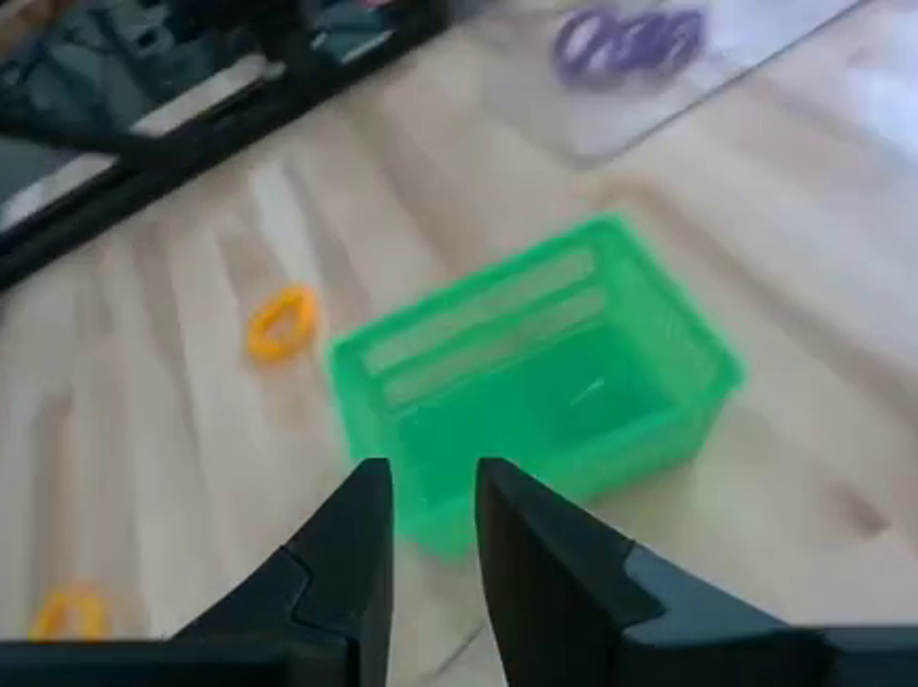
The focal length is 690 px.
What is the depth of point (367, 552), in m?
0.07
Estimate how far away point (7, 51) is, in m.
1.40
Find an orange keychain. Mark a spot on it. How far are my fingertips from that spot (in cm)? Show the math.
Where the fingertips would meet: pixel (447, 494), depth ≈ 10.9 cm
Orange keychain: pixel (272, 348), depth ≈ 43.4 cm
Ahead = object depth − fingertip depth = 43.4 − 10.9 = 32.5 cm
Right of the fingertips ≈ -7.8 cm
Down from the fingertips ≈ -3.6 cm
Total distance = √(ahead² + right² + down²) = √(32.5² + (-7.8)² + (-3.6)²) = 33.6 cm
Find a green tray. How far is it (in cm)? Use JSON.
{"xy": [556, 367], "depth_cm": 34.5}
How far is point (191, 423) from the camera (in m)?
0.43
